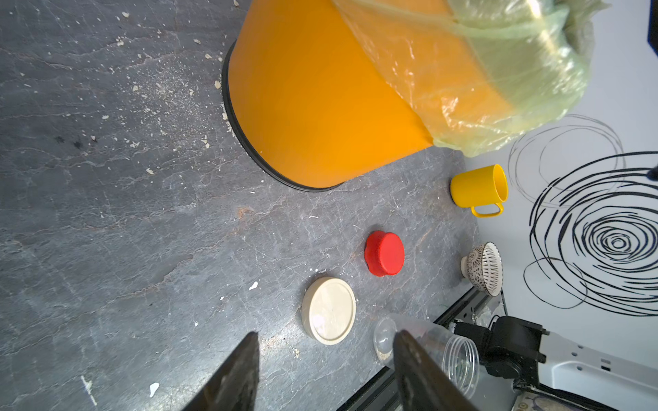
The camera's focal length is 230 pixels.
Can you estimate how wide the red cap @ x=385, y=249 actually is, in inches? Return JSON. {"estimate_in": 2.7}
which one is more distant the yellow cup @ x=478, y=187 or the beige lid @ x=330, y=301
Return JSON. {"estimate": "yellow cup"}
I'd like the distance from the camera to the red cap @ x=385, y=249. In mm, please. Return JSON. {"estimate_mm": 368}
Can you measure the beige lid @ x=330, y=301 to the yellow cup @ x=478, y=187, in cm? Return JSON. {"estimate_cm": 42.6}
